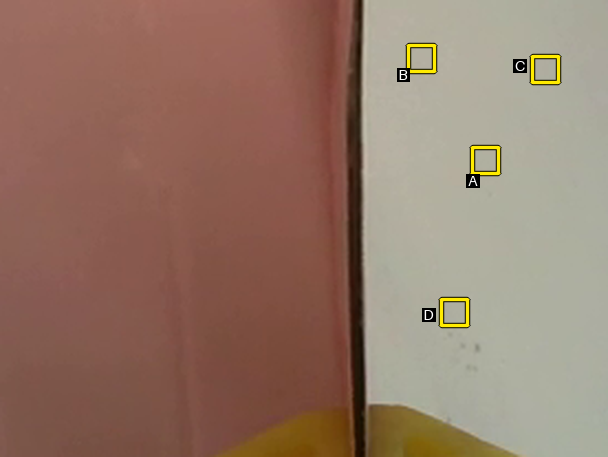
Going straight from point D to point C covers 152mm.
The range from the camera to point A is 341mm.
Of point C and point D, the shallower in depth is point D.
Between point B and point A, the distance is 48mm.
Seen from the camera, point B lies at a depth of 331mm.
